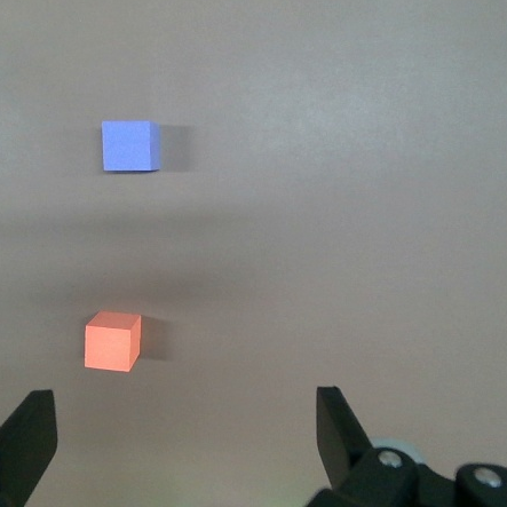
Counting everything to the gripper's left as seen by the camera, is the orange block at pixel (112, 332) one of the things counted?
Yes
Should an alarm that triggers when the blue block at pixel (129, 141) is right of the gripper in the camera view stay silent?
Yes
